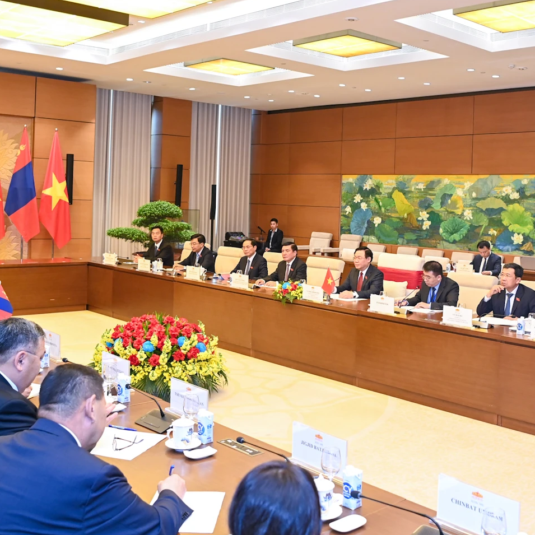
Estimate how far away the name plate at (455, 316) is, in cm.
532.0
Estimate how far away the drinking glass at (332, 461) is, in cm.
230.7
